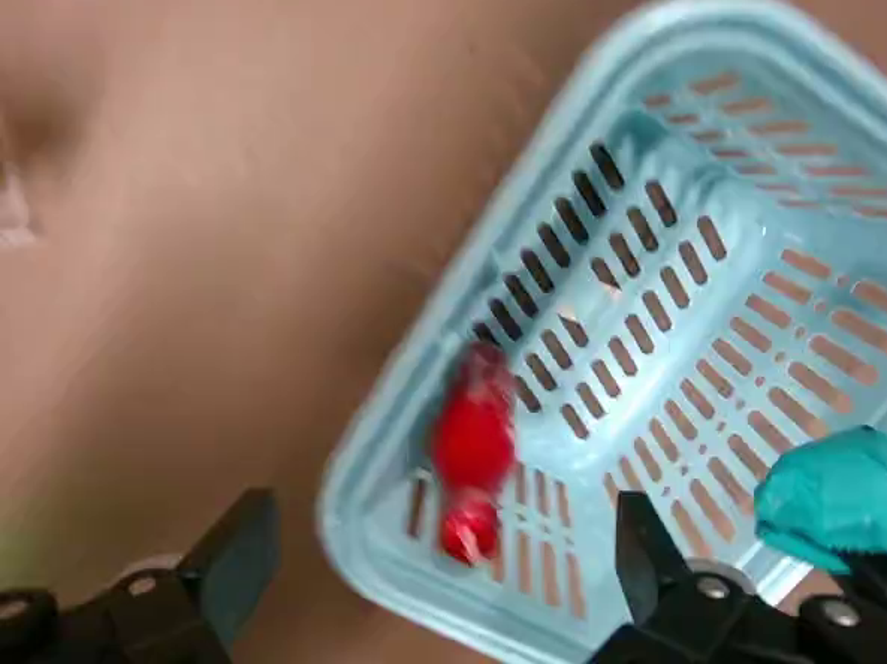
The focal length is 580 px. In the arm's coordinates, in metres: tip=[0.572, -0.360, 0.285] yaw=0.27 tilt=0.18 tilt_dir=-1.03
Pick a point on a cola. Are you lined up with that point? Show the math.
Cola: at (474, 440)
Going straight down, the gripper lands at: (454, 356)
Gap right in the picture ~ 0.010 m
Gap up in the picture ~ -0.070 m
Picture right, in the arm's axes = (cos(yaw), sin(yaw)) = (cos(0.27), sin(0.27)) = (0.964, 0.267)
Picture up, in the arm's axes = (-sin(yaw), cos(yaw)) = (-0.267, 0.964)
Move = gap right * picture right + gap up * picture up = 0.010 * (0.964, 0.267) + (-0.070) * (-0.267, 0.964) = (0.028, -0.065) m
Goal = tip + move = (0.572, -0.360) + (0.028, -0.065) = (0.600, -0.425) m
Distance to move = sqrt(0.028**2 + (-0.065)**2) = 0.071 m
Lined up (within 0.02 m)? 0.071 >= 0.02, so no
